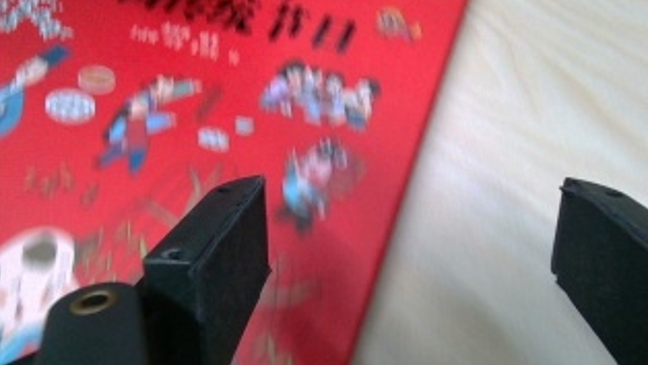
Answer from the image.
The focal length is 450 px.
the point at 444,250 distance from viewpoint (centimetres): 12.8
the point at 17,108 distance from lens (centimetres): 15.5
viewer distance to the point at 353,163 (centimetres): 13.8
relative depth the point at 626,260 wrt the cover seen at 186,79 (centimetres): -8.9
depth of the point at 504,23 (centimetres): 16.7
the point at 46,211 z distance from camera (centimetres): 13.6
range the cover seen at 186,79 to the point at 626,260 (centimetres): 13.8
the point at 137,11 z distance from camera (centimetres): 17.4
